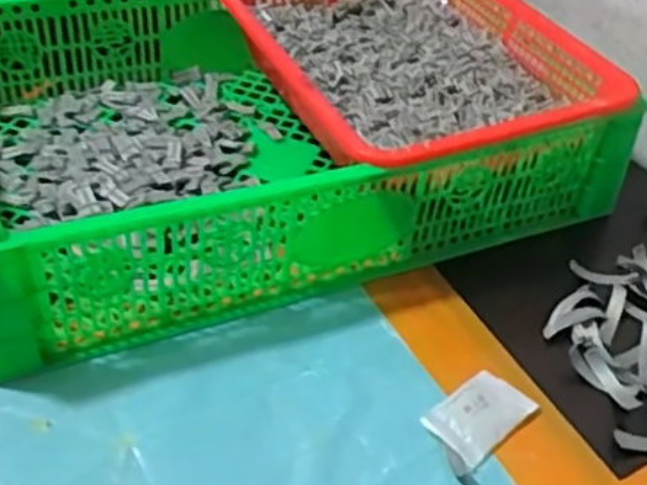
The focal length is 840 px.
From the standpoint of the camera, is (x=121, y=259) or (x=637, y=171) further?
(x=637, y=171)

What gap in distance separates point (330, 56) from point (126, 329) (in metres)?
0.310

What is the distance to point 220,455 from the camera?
45.5 centimetres

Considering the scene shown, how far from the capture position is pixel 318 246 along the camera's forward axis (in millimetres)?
539

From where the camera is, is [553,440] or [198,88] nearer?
[553,440]

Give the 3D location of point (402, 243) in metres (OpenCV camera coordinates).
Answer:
(0.055, 0.001, 0.576)

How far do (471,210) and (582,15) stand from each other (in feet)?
0.864

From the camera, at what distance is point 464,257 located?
605 mm

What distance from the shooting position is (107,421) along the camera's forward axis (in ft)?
1.525

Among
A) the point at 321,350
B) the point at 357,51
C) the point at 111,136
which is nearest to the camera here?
the point at 321,350

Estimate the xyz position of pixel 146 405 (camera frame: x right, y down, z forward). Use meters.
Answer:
(-0.098, 0.091, 0.474)

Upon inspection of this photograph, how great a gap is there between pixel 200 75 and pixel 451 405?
0.380 metres

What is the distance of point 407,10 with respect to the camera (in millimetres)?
734

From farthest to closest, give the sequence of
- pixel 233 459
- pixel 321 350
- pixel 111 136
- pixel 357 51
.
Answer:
pixel 357 51, pixel 111 136, pixel 321 350, pixel 233 459

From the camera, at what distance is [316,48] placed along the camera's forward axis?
2.304ft

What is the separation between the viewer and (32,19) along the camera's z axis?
0.638 m

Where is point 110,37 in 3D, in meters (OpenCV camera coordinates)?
(-0.170, -0.164, 0.672)

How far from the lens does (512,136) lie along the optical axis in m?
0.538

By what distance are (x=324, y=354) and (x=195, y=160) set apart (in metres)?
0.187

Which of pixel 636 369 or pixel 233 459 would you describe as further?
pixel 636 369

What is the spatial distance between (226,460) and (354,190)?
0.580 feet

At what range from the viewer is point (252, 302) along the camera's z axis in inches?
21.34

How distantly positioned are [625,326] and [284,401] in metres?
0.237
